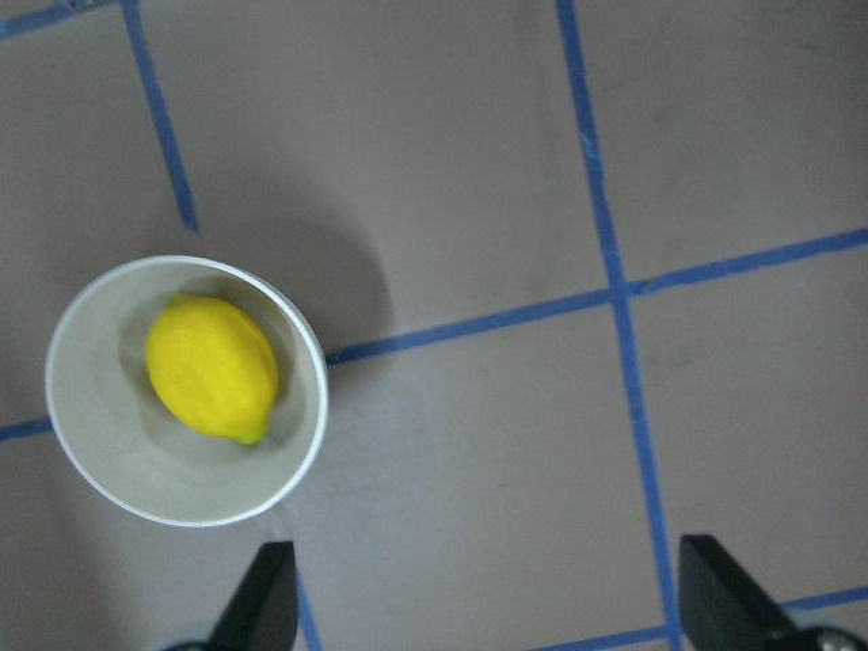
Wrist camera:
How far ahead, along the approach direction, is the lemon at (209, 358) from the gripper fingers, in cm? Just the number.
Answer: 18.3
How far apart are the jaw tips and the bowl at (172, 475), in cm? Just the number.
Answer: 27.4
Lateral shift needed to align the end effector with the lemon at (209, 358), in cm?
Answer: left 13.5
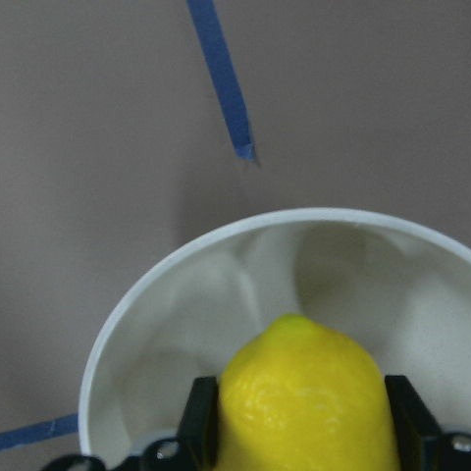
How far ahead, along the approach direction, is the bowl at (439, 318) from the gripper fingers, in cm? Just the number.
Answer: 3.8
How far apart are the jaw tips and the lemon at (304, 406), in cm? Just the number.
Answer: 3.8
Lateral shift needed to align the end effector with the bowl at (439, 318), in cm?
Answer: right 6.2
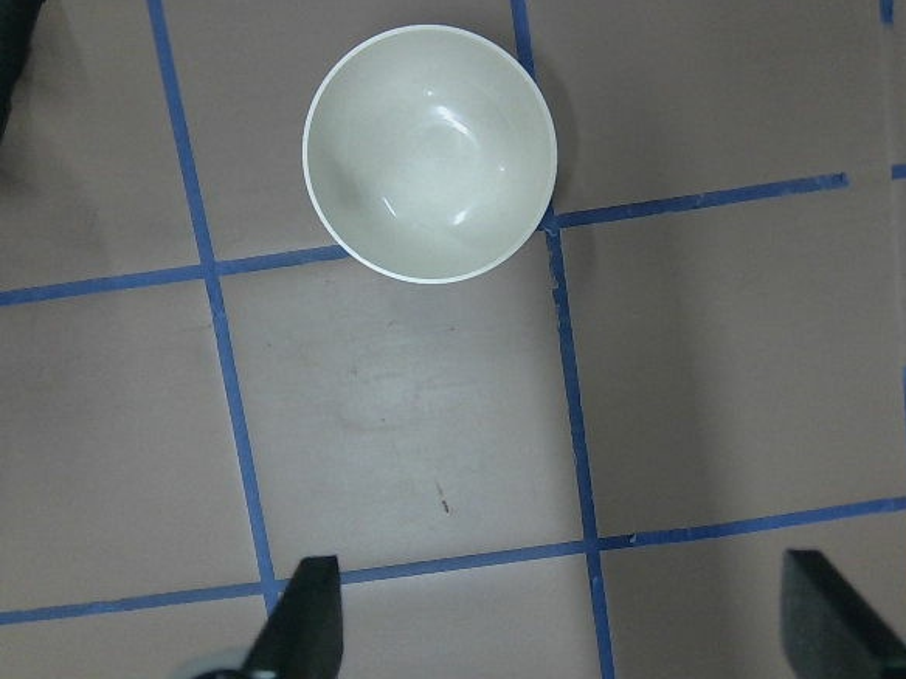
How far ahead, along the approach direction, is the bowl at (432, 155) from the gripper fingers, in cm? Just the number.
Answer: 35.3
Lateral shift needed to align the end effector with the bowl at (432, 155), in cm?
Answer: left 6.3
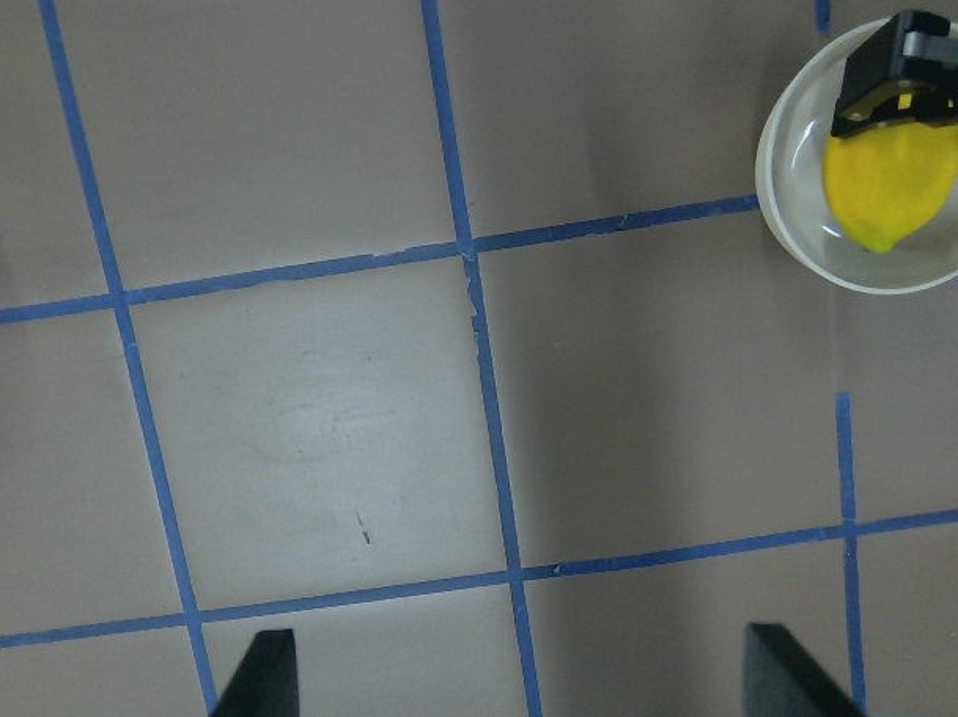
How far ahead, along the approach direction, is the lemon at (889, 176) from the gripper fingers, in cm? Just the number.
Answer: 27.5
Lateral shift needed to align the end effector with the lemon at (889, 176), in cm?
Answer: right 23.1
